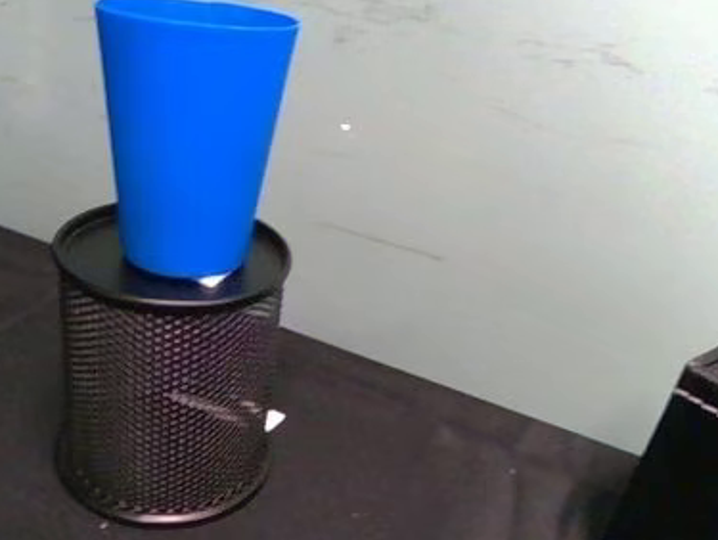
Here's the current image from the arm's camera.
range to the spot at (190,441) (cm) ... 25.6
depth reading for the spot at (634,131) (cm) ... 55.7
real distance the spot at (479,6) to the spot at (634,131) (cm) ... 14.0
